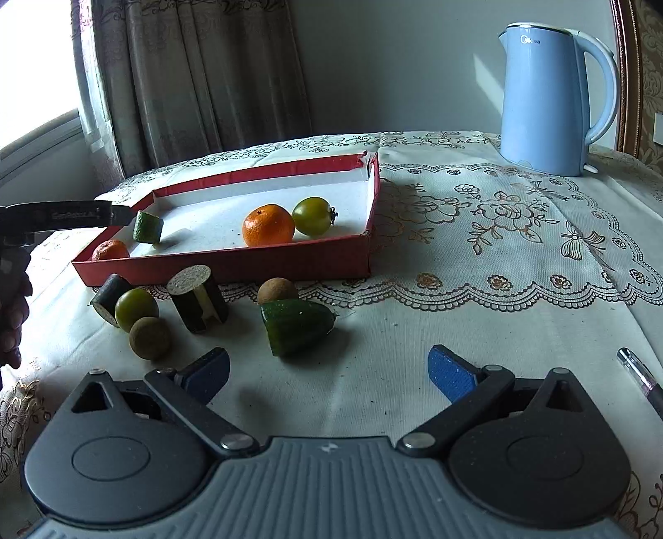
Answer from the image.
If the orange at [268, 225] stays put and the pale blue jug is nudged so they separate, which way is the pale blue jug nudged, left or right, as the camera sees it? Right.
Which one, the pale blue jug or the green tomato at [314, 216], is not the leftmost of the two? The pale blue jug.
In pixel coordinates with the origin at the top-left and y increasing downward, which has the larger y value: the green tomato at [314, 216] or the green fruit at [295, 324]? The green fruit.
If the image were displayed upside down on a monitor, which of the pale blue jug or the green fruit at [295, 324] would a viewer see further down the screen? The pale blue jug.
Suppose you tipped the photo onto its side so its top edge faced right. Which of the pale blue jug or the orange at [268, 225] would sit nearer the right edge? The pale blue jug.
